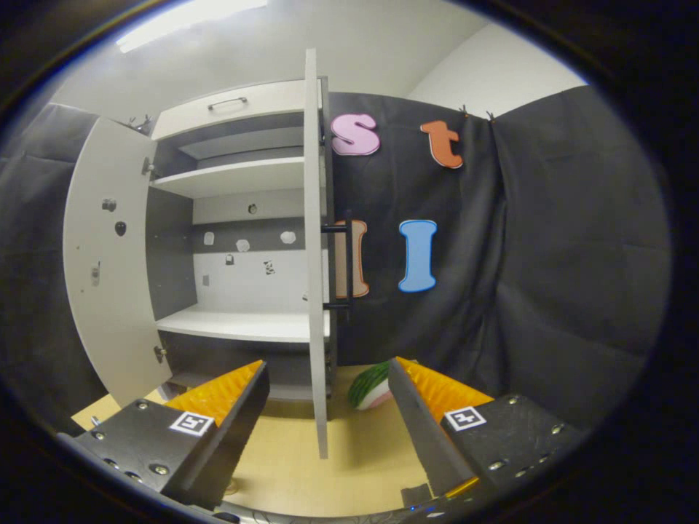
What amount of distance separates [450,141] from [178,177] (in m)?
1.05

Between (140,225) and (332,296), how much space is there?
542 millimetres

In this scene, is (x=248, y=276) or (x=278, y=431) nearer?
(x=278, y=431)

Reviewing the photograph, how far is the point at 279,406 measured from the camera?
65.3 cm

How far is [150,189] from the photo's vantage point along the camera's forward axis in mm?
450

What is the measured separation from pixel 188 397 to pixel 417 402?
112mm

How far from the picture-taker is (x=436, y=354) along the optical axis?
0.98 meters

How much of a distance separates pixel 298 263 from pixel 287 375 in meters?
0.44

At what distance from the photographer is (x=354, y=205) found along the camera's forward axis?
835 millimetres

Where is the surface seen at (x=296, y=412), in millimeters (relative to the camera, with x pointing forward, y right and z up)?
(631, -165, -585)

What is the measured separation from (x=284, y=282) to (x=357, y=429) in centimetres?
63.6

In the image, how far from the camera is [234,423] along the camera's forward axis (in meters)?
0.07

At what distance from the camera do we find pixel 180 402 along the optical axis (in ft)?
0.23

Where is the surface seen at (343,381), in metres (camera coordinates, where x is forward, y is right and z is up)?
(0.874, -0.014, -0.575)

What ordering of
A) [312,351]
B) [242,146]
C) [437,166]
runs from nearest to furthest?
1. [312,351]
2. [242,146]
3. [437,166]

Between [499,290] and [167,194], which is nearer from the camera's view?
[167,194]

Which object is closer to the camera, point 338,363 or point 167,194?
point 167,194

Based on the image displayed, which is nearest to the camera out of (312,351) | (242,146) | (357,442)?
(312,351)

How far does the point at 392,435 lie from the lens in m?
0.54

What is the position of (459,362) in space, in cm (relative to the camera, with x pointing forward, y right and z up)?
(100.7, 57.9, -57.6)

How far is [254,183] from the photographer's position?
0.63 m

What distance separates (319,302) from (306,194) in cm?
12.7

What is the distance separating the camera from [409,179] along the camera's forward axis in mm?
847
